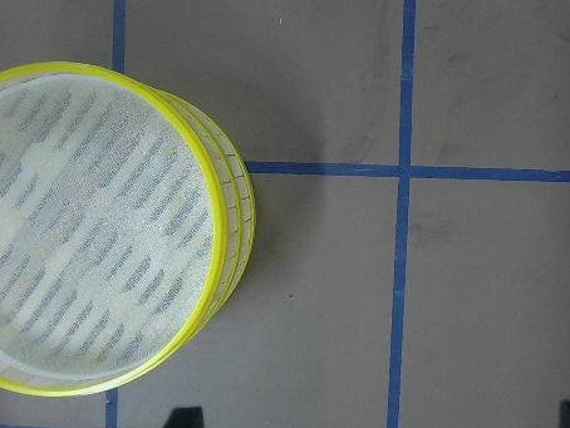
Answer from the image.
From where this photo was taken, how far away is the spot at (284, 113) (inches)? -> 19.1 inches, roughly.
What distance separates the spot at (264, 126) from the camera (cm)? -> Roughly 48.8 centimeters.
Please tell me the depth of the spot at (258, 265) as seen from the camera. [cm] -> The camera is 49.9 centimeters from the spot at (258, 265).
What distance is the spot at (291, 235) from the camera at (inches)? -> Around 19.4 inches.
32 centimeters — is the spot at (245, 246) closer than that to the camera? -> Nope
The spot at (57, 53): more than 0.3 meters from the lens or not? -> Yep
